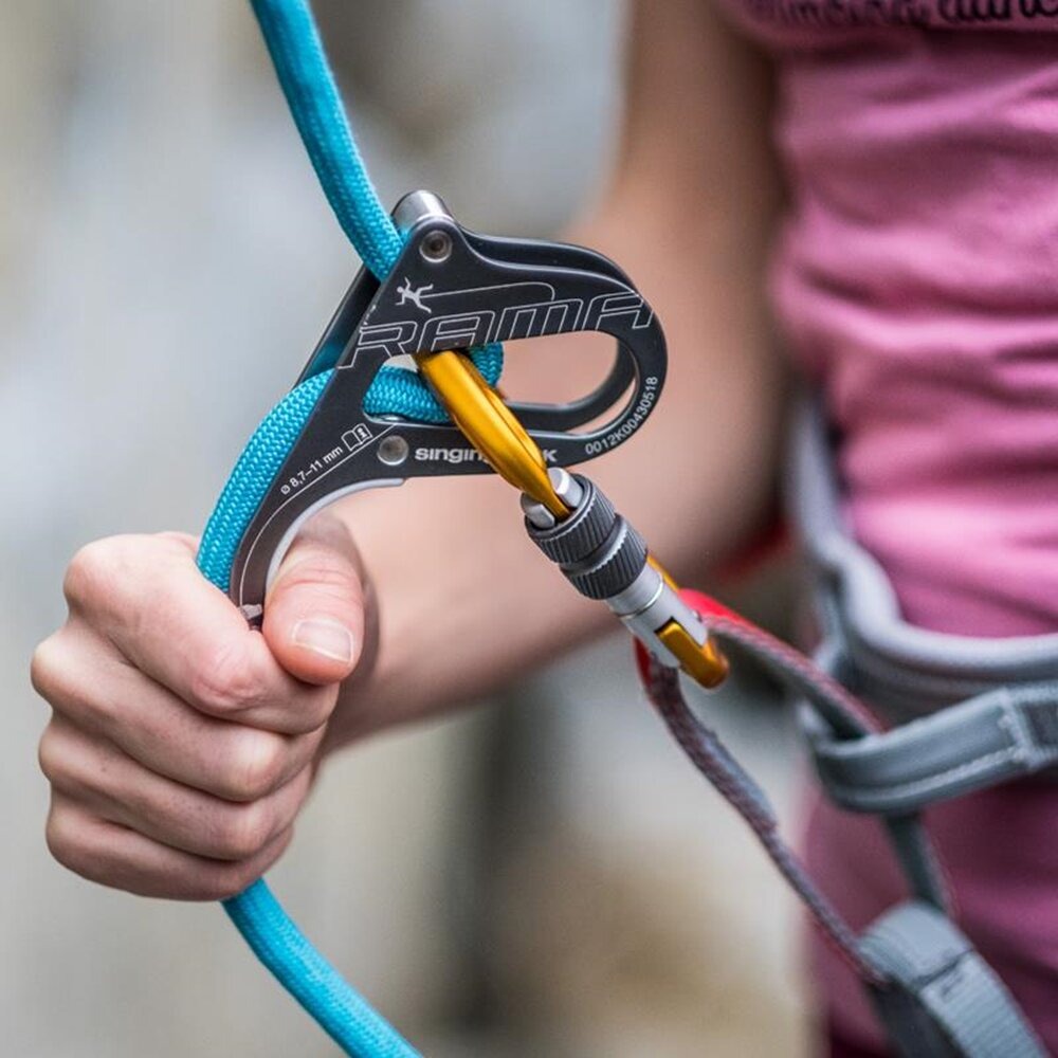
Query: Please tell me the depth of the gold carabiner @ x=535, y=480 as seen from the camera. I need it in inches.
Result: Roughly 20.8 inches
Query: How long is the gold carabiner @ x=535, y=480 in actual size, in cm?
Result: Roughly 10.5 centimeters
